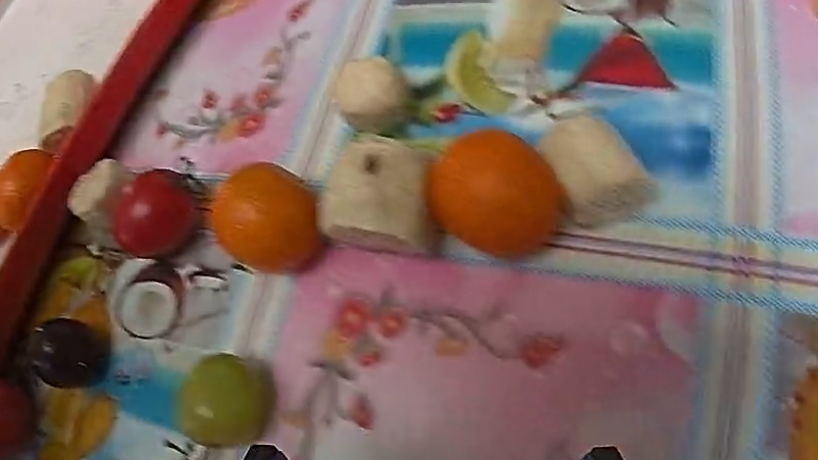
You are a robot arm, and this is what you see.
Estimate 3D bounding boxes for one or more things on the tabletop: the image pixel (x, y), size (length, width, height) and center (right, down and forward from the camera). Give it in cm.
- green round fruit: [226, 399]; [2.7, 2.4, 2.0]; [-5.4, 5.1, 17.7] cm

